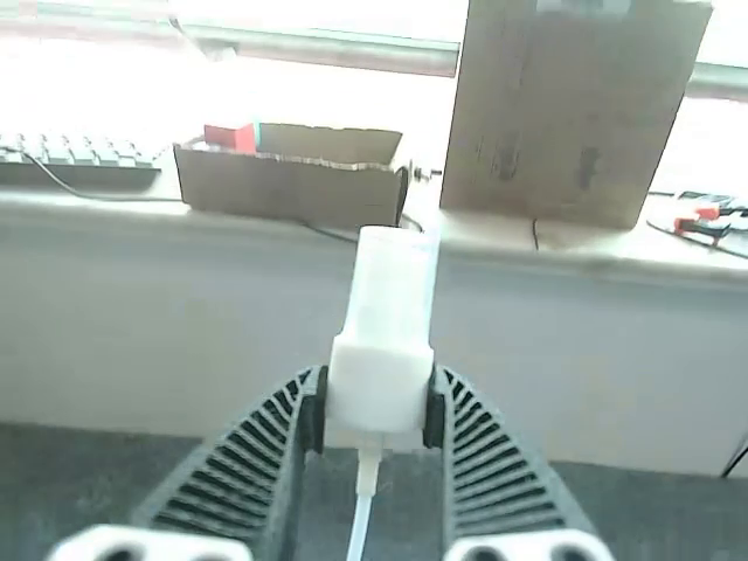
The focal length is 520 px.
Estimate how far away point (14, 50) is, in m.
0.813
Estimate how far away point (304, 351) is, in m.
0.519
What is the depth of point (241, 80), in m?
0.827
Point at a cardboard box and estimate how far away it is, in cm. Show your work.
Position in the image: (565, 116)
Edge pixels: (457, 92), (675, 116)
Apparent size = √((675 − 457)² + (116 − 92)²) = 219 px
True size ≈ 17.8 cm
Depth = focal length × true size ÷ apparent size = 520 × 17.8 ÷ 219 = 42.3 cm
